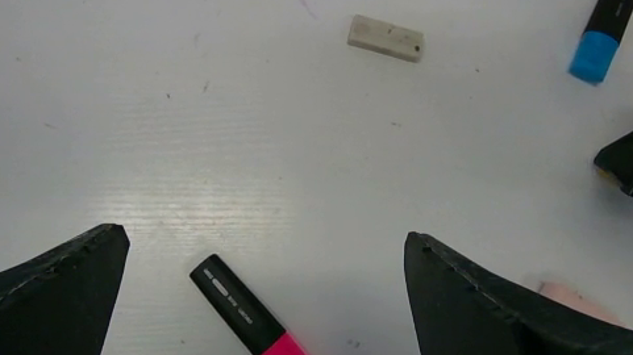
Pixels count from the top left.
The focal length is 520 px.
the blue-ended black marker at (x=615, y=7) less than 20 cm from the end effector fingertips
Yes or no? No
